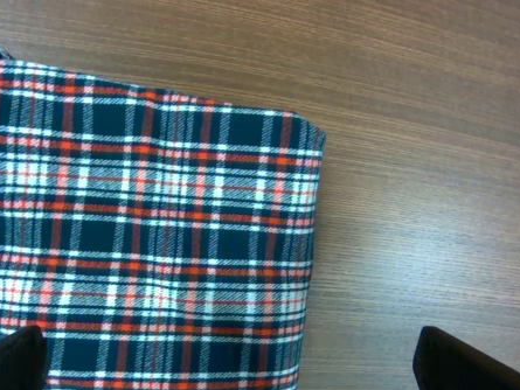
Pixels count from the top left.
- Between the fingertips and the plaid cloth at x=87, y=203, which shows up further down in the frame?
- The fingertips
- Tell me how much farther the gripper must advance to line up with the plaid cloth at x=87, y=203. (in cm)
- Roughly 13.9 centimeters
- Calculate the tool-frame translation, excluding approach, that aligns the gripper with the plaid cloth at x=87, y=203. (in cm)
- 8.9 centimeters to the left, 2.6 centimeters down
